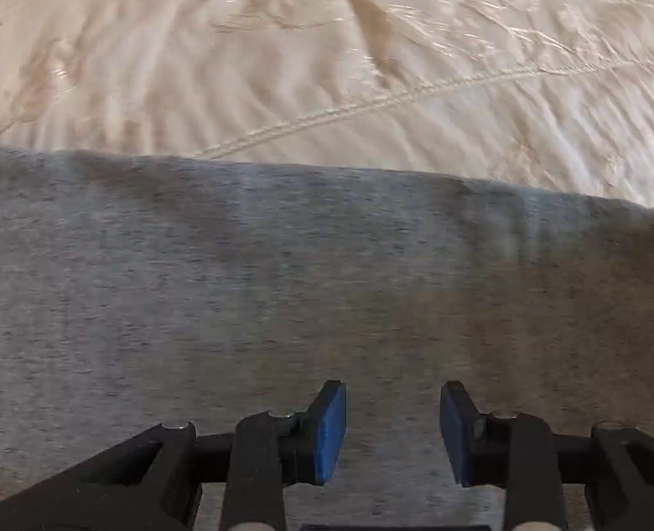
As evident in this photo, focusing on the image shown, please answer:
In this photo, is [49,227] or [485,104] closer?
[49,227]

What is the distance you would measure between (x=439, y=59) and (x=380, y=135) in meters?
0.069

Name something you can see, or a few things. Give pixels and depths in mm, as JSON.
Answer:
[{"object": "grey knit pants", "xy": [261, 298], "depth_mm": 196}, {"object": "cream bedspread", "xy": [392, 19], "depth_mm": 263}]

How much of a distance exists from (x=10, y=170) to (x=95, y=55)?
0.274 ft

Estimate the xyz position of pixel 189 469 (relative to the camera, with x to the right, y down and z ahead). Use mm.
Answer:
(-28, 39, 86)

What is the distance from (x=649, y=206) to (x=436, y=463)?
19.9cm

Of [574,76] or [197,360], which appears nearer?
[197,360]

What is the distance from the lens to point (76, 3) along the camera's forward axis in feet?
0.818

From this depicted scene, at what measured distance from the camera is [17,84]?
0.743 ft

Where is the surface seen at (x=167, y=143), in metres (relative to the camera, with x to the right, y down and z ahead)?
(-0.079, -0.059, 0.221)

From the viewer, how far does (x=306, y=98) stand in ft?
0.776

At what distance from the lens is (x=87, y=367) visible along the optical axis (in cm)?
18.1

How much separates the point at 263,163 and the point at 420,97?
9.2 centimetres

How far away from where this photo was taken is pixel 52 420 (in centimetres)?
17.4

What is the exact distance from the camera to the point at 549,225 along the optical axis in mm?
214

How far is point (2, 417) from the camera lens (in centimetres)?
17.2

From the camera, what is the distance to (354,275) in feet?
0.658
